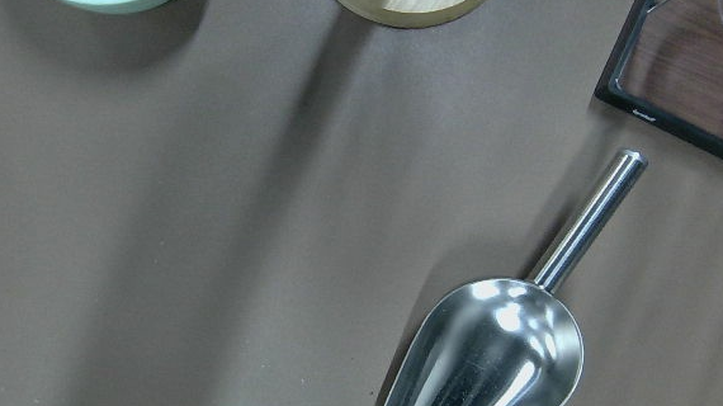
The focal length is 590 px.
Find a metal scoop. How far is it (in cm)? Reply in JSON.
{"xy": [491, 367], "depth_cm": 36.0}
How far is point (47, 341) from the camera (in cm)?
36.9
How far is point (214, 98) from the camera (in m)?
0.376
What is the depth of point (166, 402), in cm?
37.3
